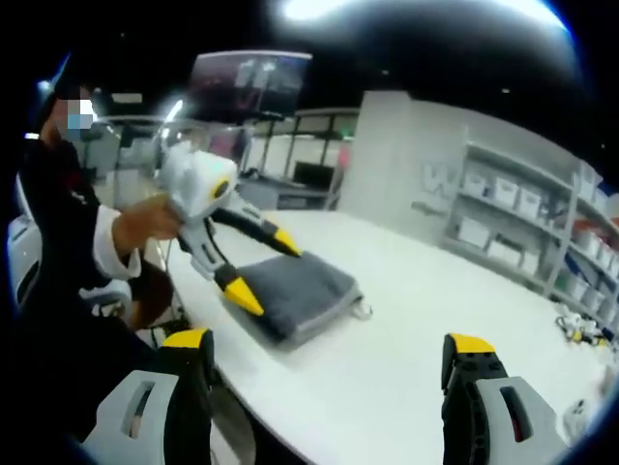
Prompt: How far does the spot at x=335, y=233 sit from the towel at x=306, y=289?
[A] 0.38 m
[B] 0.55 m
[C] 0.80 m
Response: B

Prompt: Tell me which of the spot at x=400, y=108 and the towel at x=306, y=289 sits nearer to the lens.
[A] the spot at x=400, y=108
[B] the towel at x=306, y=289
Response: B

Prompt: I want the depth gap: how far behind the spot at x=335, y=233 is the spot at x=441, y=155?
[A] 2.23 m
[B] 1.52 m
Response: B

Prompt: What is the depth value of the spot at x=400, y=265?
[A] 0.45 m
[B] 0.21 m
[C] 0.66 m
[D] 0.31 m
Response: C

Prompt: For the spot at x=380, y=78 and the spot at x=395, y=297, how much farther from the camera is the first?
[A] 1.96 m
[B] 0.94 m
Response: A

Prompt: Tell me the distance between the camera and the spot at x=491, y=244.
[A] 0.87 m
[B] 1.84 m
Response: B

